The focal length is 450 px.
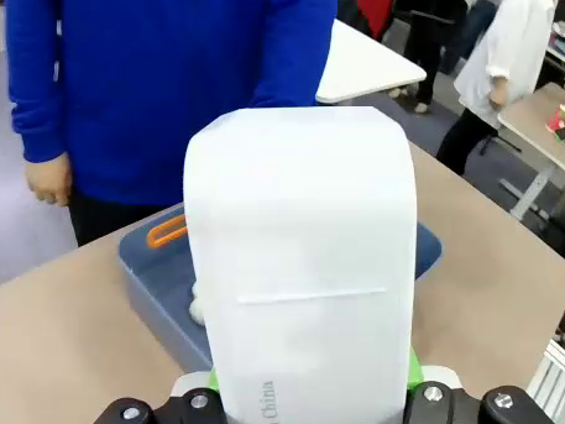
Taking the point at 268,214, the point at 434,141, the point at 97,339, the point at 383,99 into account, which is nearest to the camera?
the point at 268,214

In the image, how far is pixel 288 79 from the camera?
1.964 ft

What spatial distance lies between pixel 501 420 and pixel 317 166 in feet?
0.234

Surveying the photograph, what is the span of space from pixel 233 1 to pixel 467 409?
1.920 feet

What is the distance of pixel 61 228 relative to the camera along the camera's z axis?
1719mm

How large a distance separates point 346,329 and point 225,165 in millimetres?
41

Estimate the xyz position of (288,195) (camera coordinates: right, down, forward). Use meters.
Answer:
(0.001, -0.003, 0.081)

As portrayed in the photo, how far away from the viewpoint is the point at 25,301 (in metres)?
0.516

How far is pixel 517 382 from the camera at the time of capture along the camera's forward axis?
59.4 centimetres

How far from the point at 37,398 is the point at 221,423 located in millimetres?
462

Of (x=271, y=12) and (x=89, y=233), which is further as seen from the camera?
(x=89, y=233)

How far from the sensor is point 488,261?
31.07 inches

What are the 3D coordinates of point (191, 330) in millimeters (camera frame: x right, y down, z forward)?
(-118, 150, 550)

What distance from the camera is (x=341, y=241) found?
3.25 inches

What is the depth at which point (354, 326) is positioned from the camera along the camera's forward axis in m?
0.088

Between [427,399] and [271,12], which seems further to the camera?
[271,12]

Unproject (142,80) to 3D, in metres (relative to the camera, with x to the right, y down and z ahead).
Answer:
(-0.200, -0.185, 0.599)

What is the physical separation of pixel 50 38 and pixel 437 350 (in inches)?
28.16

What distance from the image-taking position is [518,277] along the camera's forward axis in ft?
2.551

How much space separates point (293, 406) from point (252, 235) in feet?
0.139

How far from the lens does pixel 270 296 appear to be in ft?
0.282

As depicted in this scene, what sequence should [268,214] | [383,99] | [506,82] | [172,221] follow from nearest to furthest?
1. [268,214]
2. [172,221]
3. [506,82]
4. [383,99]

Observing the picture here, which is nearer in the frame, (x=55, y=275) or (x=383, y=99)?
(x=55, y=275)
